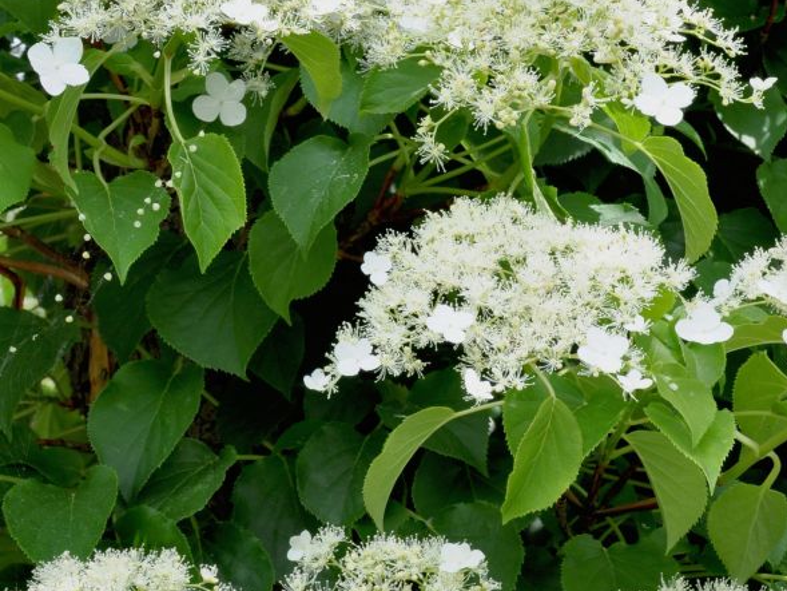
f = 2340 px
**how wide is the green leaf at (143,417), more than 73 millimeters?
[A] Yes
[B] No**
[B] No

**So how far away from us is the green leaf at (143,417) in this picture?
[A] 11056 millimeters
[B] 1114 millimeters
[C] 2394 millimeters
[D] 5145 millimeters**
[B] 1114 millimeters

